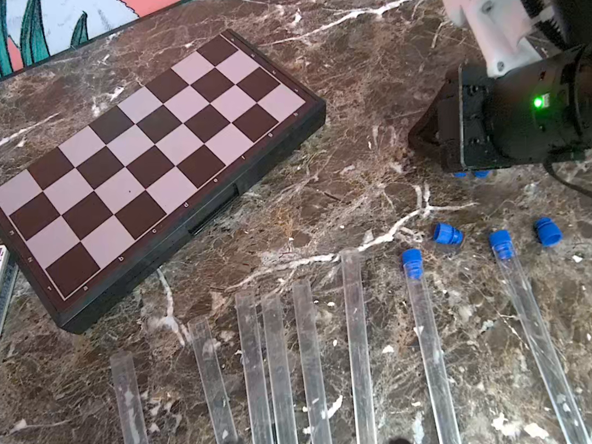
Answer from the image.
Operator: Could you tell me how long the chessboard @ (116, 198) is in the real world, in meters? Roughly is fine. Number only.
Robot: 0.28
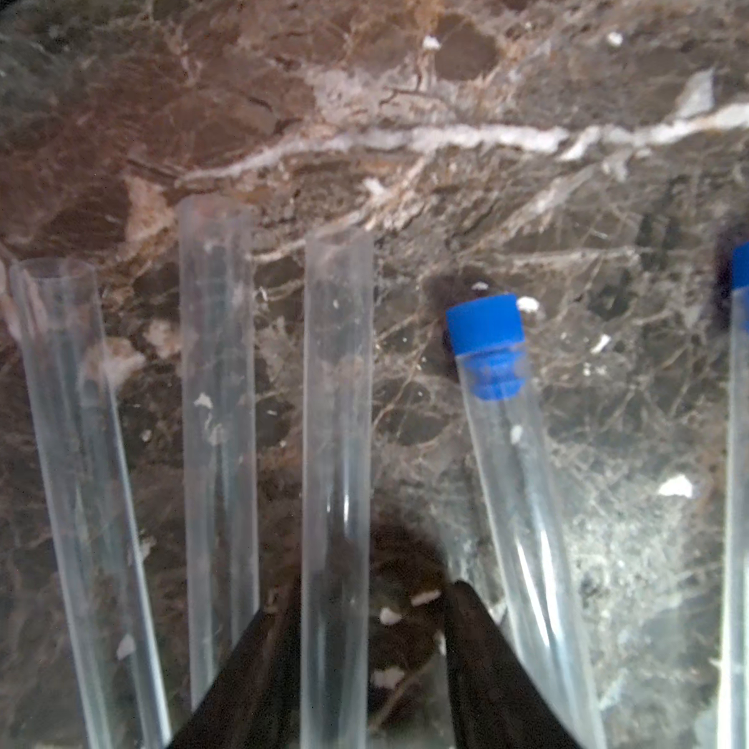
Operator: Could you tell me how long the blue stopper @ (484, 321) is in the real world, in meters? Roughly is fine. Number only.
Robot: 0.02
